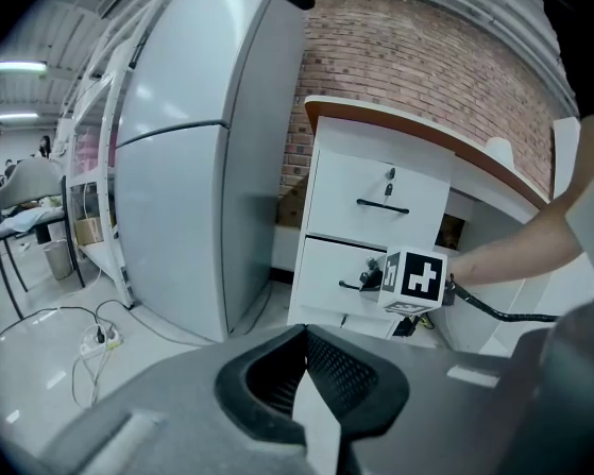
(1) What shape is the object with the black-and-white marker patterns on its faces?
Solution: A cube
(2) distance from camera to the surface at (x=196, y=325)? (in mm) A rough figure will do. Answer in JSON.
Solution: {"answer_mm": 469}
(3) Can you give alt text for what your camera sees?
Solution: A wrist-camera view of a tall fridge beside a white desk with drawers, where a person's arm reaches in near a marker-covered device.
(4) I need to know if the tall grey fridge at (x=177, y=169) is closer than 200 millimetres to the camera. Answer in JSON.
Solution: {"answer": false}
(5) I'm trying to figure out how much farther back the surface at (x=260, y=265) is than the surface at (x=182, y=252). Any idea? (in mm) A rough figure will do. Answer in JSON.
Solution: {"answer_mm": 389}
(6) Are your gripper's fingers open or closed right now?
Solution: They look closed, with the two black fingertips together or nearly so.
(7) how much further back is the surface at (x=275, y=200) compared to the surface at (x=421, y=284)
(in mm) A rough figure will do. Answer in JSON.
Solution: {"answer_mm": 677}
